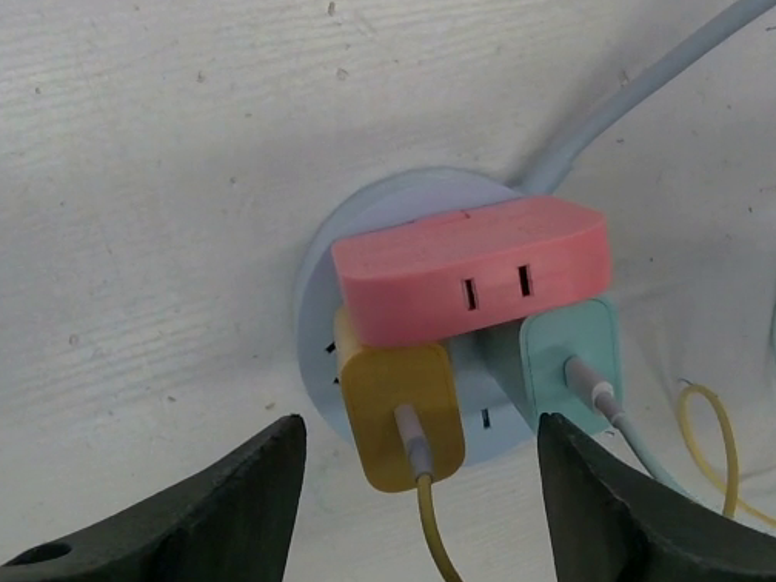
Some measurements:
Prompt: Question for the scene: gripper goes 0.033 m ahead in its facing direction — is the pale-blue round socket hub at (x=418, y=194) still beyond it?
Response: yes

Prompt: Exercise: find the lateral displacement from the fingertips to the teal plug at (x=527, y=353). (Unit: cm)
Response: right 2.7 cm

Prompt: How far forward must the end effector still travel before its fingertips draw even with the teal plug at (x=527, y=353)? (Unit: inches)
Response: approximately 0.7 in

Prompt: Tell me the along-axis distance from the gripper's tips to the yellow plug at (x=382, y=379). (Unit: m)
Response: approximately 0.007 m

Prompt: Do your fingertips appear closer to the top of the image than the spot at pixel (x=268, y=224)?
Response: no

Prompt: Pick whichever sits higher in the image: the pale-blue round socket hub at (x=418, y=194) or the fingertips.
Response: the pale-blue round socket hub at (x=418, y=194)

